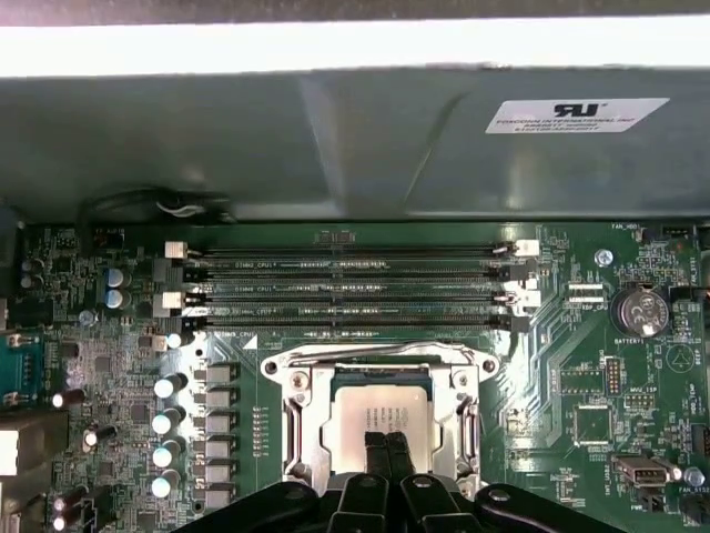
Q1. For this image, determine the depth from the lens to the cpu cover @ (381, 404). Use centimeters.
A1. 18.2

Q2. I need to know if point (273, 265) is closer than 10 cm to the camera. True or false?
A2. false

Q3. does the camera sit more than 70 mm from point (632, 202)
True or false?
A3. true

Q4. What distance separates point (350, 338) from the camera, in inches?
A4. 7.5

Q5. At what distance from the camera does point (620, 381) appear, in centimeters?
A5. 19.0

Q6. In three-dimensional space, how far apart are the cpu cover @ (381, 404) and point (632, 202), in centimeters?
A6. 12.7

